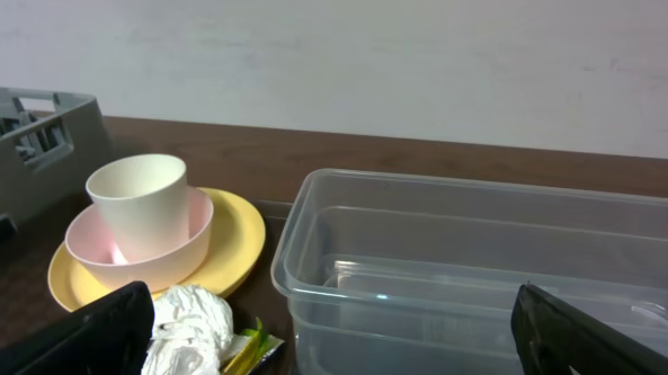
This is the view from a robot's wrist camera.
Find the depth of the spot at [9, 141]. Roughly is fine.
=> 34 cm
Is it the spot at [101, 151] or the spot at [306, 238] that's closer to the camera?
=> the spot at [306, 238]
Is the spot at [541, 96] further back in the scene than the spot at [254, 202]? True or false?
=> true
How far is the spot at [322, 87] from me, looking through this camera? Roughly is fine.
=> 58 cm
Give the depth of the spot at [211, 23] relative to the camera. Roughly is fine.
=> 55 cm
